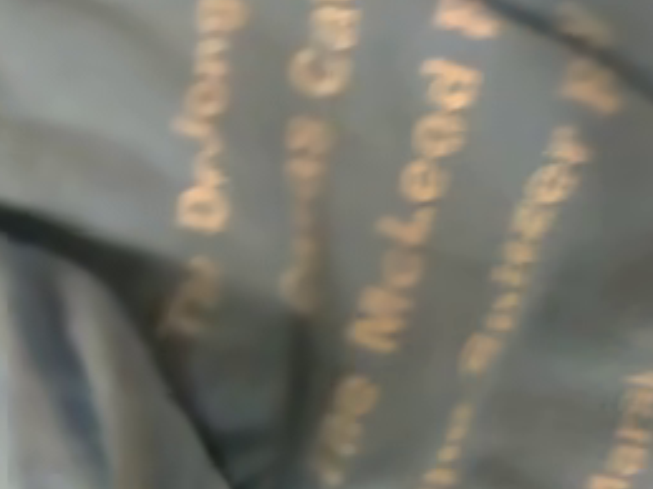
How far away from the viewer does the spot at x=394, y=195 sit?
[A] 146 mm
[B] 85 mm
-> [A] 146 mm
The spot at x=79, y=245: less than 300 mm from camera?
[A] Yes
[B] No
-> [A] Yes
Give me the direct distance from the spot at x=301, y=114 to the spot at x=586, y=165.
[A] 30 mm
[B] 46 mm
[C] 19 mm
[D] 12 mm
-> [B] 46 mm
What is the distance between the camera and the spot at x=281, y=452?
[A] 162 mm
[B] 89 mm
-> [A] 162 mm
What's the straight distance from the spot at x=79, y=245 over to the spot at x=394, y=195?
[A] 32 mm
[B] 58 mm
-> [B] 58 mm
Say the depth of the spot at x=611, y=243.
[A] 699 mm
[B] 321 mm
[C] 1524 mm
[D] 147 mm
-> [D] 147 mm
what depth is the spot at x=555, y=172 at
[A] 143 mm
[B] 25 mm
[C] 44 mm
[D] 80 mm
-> [A] 143 mm
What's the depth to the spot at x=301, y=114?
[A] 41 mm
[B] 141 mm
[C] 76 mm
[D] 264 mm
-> [B] 141 mm
